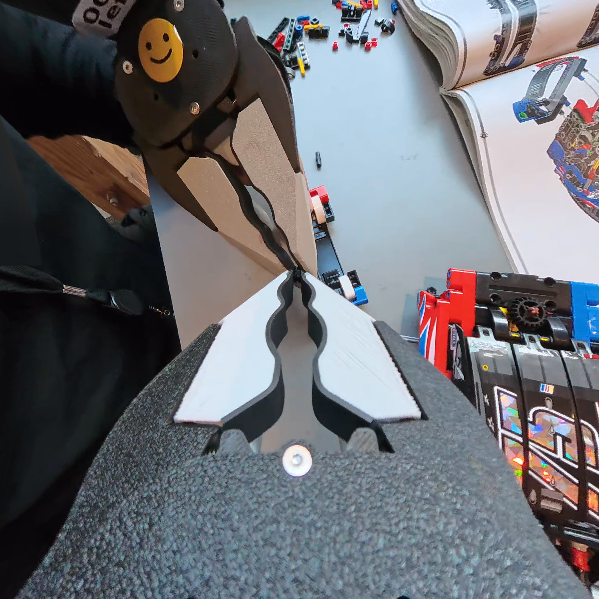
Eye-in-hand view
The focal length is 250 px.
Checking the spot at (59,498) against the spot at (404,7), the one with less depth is the spot at (59,498).
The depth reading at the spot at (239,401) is 67 mm.
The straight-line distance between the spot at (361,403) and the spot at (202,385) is 44 mm.
